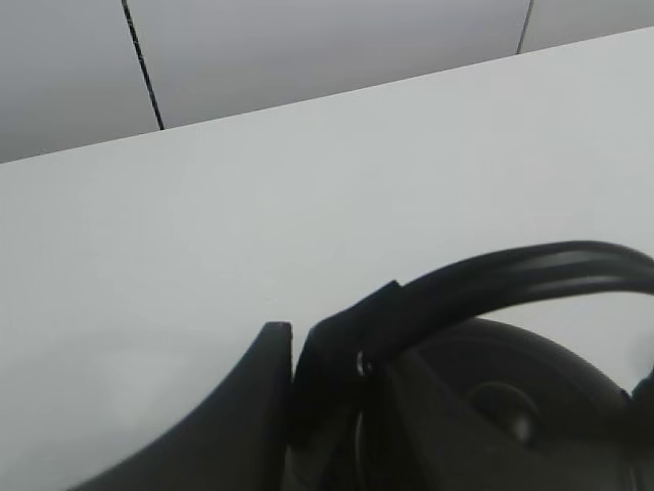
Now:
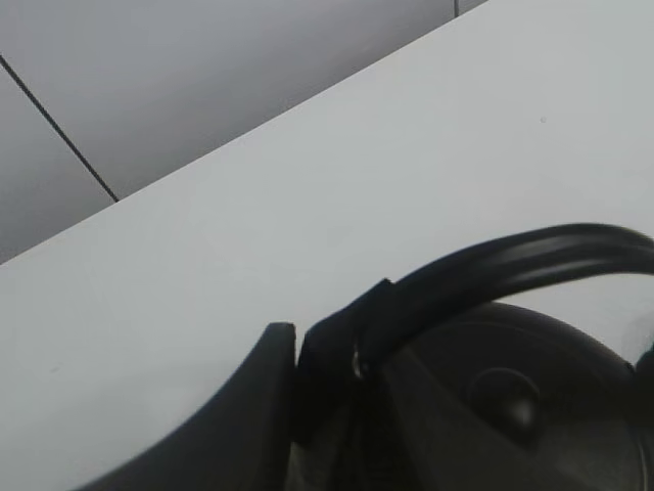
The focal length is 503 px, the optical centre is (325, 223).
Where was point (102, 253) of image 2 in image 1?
[147, 165]
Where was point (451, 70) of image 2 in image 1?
[509, 92]
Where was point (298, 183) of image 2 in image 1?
[349, 151]
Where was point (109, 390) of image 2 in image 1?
[135, 282]
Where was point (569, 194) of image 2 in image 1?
[603, 218]
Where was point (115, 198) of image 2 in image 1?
[161, 127]
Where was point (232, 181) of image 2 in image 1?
[285, 134]
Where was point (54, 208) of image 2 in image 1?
[104, 116]
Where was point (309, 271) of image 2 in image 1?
[347, 226]
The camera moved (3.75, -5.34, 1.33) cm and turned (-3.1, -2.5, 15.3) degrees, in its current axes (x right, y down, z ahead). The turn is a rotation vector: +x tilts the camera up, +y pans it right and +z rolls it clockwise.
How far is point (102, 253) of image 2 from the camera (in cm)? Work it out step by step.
Same point in image 1: (147, 165)
Lens distortion: small
With the camera's turn undone = (147, 165) rotated by (3.1, 2.5, -15.3) degrees = (158, 184)
Shift in y = 184 − 253 = -69 px
Pixels from centre = 184 − 223 = -39 px
Depth = (focal length × move down − pixels from centre × move ahead) / shift = (503 × (-5.34) − (-39) × 1.33) / (-69) = (-2686.02 − (-51.87)) / (-69) = -2634.15 / (-69) = 38.2 cm
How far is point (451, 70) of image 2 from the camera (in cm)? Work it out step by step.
Same point in image 1: (509, 92)
Lens distortion: small
With the camera's turn undone = (509, 92) rotated by (3.1, 2.5, -15.3) degrees = (491, 12)
Shift in y = 12 − 70 = -58 px
Pixels from centre = 12 − 223 = -211 px
Depth = (focal length × move down − pixels from centre × move ahead) / shift = (503 × (-5.34) − (-211) × 1.33) / (-58) = (-2686.02 − (-280.63)) / (-58) = -2405.39 / (-58) = 41.5 cm
